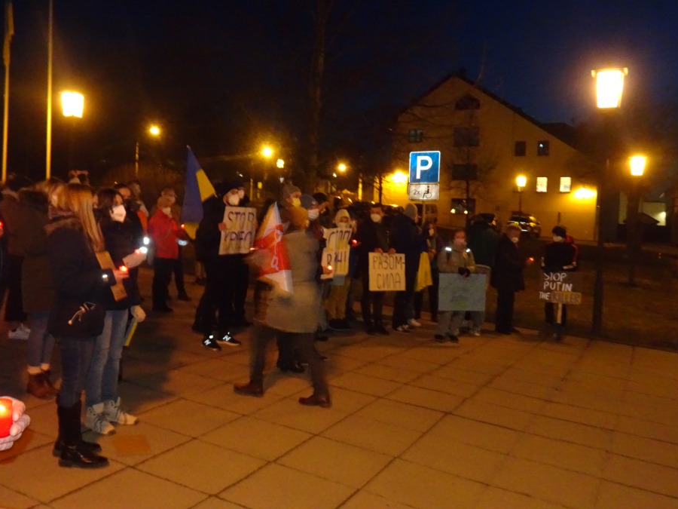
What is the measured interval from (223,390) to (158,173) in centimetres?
2569

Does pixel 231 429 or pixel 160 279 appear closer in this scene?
pixel 231 429

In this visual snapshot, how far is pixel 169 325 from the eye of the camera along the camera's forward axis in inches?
371

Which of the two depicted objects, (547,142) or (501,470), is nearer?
(501,470)

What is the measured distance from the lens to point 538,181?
56.1m

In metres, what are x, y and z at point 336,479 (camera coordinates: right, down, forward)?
(-0.02, 1.58, 4.71)

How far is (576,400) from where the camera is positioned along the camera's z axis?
24.0 ft

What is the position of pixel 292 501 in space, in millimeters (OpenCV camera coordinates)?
(-299, 1589, 4299)

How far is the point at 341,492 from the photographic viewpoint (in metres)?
4.50

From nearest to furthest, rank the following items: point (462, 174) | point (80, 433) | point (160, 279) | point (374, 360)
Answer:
point (80, 433) → point (374, 360) → point (160, 279) → point (462, 174)

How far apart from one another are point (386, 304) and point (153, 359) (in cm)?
687

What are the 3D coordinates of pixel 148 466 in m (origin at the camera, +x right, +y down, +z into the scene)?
(-1.34, 1.49, 4.64)

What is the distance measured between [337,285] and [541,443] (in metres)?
4.51

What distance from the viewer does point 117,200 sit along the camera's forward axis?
5.21 meters

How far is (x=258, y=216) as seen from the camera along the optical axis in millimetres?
10321

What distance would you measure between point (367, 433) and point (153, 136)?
1201 inches

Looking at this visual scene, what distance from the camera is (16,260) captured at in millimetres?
7666

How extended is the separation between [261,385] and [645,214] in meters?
57.9

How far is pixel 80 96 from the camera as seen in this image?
606 inches

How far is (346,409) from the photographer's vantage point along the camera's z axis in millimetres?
6330

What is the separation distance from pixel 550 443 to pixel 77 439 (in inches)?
153

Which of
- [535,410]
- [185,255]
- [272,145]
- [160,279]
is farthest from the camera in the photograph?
[185,255]

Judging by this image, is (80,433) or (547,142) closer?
(80,433)
